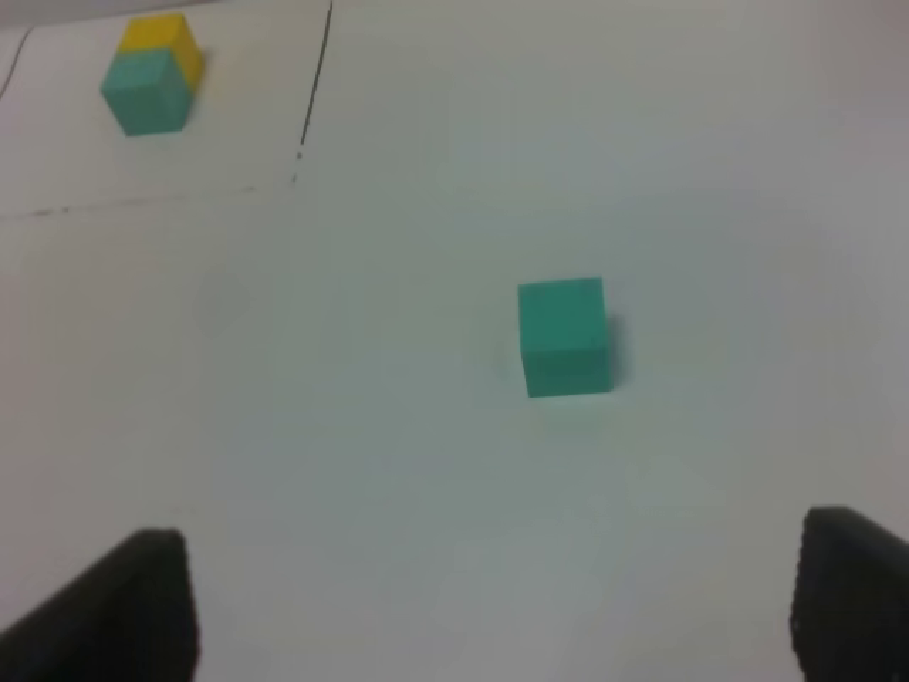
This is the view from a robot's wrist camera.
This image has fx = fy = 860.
If the yellow cube at (159,31) should be pushed away from the teal cube at (565,355), do the fingers go on its right or left side in the camera image?
(A) left
(B) right
(B)
Suppose you skip the teal cube at (565,355) except when it is nearer the camera than the yellow cube at (159,31). Do you skip the teal cube at (565,355)?
(A) no
(B) yes
(A)
Should I tell a person facing the camera to turn to their left from the teal cube at (565,355) to find the yellow cube at (159,31)?
(A) no
(B) yes
(A)
